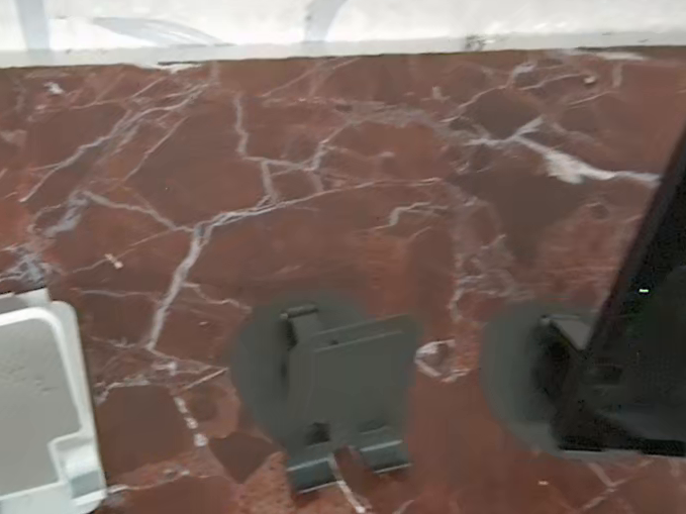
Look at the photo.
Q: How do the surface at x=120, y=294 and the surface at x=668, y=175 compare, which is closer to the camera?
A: the surface at x=668, y=175
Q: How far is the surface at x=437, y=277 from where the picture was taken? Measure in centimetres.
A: about 40.1 cm
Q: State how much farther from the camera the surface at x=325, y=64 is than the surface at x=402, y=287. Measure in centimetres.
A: about 9.2 cm
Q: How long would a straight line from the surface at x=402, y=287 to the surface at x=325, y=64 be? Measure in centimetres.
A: about 17.2 cm
